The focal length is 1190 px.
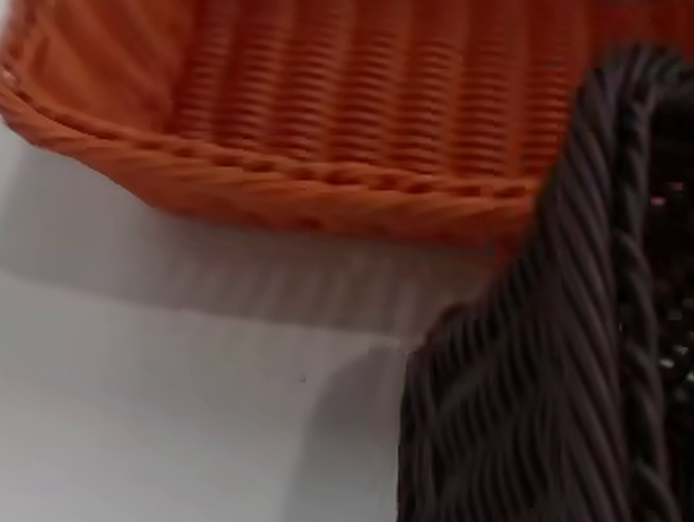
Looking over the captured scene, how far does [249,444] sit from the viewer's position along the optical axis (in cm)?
43.0

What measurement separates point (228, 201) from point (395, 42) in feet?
0.444

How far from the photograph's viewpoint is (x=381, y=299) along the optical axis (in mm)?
457

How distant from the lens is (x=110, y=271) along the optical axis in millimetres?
472

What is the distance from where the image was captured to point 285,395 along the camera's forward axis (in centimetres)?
43.9

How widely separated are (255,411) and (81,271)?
9.6cm

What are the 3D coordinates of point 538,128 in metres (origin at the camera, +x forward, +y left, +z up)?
(0.484, -0.077, 0.053)

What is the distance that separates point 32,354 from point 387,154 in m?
0.160

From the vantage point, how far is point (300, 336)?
45.2 cm

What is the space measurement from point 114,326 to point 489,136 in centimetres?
16.7

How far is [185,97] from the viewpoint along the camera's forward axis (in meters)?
0.507

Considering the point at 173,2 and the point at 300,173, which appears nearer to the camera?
the point at 300,173

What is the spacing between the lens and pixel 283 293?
18.19 inches

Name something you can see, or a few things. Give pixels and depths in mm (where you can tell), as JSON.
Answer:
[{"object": "orange basket", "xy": [463, 10], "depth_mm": 525}, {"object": "brown basket", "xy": [659, 401]}]

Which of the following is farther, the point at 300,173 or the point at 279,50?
the point at 279,50

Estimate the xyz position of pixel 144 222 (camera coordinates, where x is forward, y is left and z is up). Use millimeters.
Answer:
(483, 83, 16)

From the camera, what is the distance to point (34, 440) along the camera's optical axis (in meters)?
0.436
